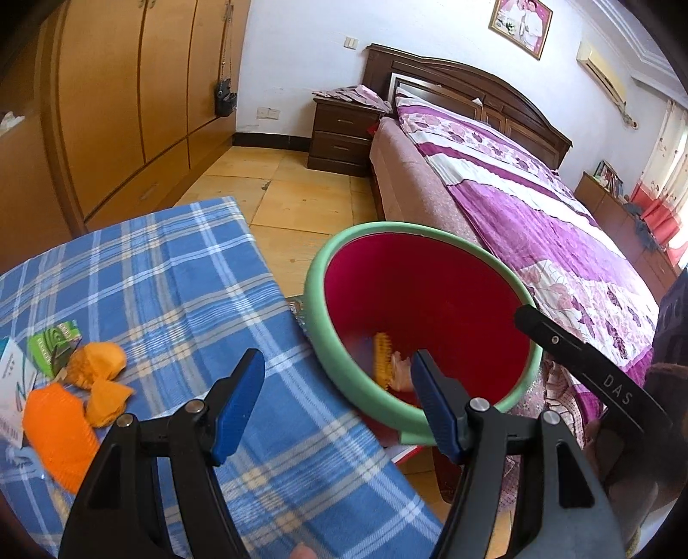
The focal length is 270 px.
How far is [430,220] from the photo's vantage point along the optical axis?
0.72 metres

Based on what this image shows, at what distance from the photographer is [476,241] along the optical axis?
0.59 m

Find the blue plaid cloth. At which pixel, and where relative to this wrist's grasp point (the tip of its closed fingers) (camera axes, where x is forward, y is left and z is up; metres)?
(173,293), offset (0.084, 0.158, 0.026)

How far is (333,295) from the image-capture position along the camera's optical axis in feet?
0.93

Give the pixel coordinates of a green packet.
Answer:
[53, 346]

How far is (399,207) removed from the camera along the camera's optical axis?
98.2 centimetres

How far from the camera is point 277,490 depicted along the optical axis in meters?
0.13

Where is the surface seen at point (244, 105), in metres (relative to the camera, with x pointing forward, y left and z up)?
(1.599, 0.737, 1.378)

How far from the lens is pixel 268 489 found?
0.13 metres

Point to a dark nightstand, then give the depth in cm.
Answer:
[339, 138], 154.1 cm

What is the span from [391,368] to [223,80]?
1.78 m

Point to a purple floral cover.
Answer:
[537, 216]

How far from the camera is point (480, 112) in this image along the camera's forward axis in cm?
150.8

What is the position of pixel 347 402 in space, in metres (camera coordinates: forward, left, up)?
(0.183, -0.005, -0.088)

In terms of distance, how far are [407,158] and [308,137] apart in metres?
1.18

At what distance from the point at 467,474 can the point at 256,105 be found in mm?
2216

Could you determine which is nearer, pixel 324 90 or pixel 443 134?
pixel 443 134

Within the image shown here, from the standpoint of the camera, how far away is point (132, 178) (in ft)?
2.38

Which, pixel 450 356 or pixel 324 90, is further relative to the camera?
pixel 324 90

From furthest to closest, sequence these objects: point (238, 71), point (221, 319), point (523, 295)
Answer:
point (238, 71) → point (523, 295) → point (221, 319)

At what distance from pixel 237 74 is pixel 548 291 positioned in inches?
83.37
